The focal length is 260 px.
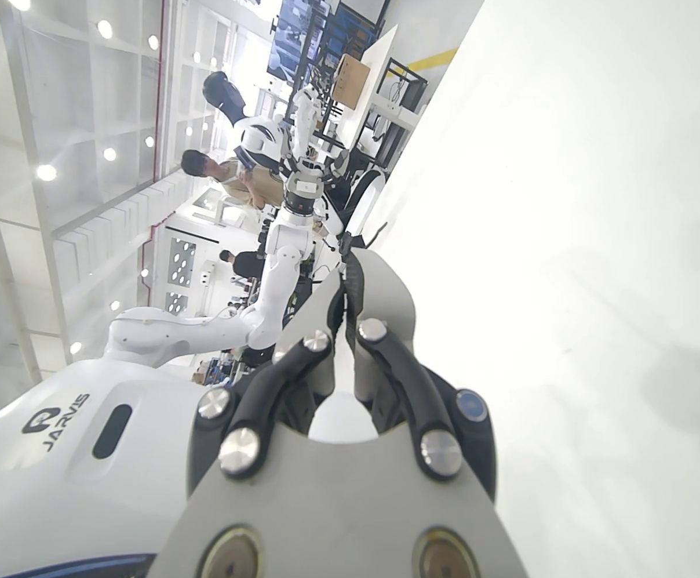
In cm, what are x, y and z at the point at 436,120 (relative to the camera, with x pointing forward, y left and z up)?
(48.7, -17.6, 34.4)

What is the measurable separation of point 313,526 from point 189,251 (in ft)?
19.32

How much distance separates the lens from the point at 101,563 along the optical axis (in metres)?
0.34

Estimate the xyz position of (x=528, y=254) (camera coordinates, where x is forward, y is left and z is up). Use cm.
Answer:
(25.7, -18.7, 3.7)

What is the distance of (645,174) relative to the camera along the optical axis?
17.6 centimetres

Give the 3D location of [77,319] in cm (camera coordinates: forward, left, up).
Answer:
(389.0, 378.1, -39.8)

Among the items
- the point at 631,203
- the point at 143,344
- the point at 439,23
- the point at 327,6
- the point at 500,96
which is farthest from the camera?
the point at 327,6

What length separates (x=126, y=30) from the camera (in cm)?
311.9

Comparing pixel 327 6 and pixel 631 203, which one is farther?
pixel 327 6

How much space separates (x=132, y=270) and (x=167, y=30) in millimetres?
3693

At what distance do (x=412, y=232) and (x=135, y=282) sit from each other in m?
5.83

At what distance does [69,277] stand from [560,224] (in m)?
4.96

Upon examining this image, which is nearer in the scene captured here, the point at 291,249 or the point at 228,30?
the point at 291,249

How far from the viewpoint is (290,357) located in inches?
3.20

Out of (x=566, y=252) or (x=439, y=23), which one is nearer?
(x=566, y=252)

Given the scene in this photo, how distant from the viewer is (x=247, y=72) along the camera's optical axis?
14.278 feet

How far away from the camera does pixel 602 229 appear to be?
197 mm

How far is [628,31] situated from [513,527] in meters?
0.44

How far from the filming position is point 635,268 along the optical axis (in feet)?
0.57

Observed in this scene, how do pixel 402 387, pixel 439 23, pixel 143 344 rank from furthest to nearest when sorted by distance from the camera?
pixel 439 23 > pixel 143 344 > pixel 402 387

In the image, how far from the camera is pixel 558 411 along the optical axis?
203 millimetres

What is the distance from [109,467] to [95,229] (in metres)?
4.56

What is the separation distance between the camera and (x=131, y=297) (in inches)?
191.98
